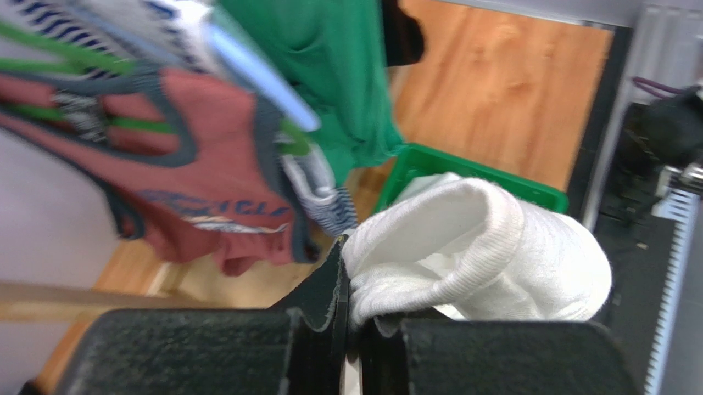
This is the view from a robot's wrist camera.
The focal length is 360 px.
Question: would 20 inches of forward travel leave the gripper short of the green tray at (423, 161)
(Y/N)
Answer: N

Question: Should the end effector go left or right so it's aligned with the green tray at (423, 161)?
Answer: Right

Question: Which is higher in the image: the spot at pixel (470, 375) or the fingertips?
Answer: The fingertips

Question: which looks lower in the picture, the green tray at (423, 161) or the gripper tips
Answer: The gripper tips

